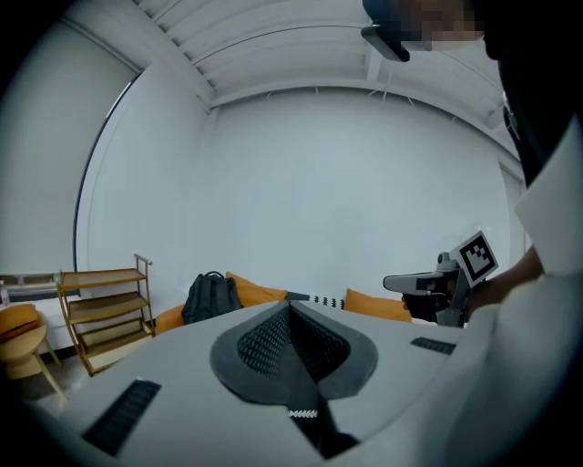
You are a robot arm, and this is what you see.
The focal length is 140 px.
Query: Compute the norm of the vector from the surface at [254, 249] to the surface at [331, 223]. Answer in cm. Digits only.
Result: 68.4
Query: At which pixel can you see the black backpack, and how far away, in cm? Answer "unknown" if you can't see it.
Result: [211, 296], 76.1 centimeters
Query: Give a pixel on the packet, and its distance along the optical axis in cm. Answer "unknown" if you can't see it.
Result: unknown
